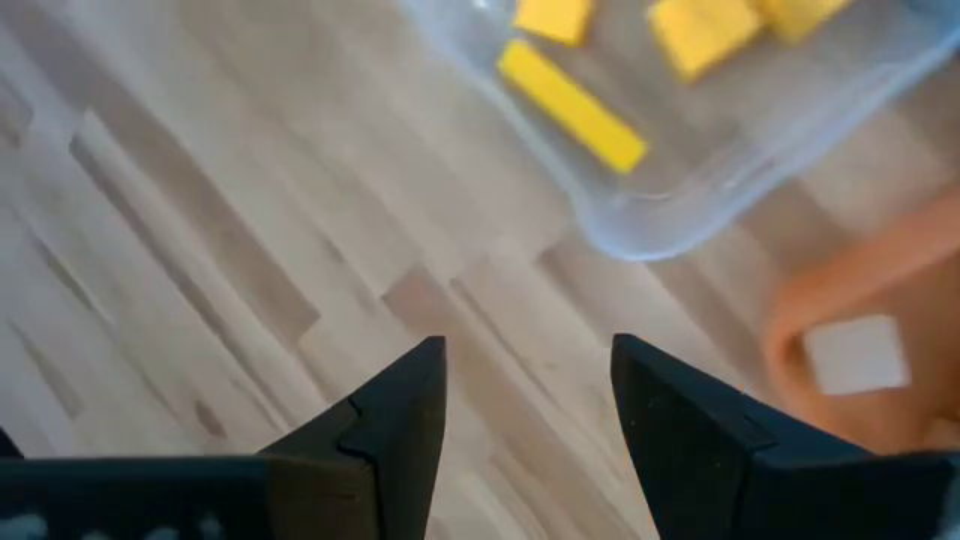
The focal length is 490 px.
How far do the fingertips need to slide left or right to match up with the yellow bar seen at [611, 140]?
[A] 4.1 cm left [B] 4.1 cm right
[B]
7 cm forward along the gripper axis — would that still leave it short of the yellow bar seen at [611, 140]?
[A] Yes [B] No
[A]
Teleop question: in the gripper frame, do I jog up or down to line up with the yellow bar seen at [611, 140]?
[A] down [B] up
[B]
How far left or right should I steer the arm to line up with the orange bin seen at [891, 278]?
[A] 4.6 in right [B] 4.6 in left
[A]
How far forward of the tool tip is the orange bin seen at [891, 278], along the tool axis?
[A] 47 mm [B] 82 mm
[A]
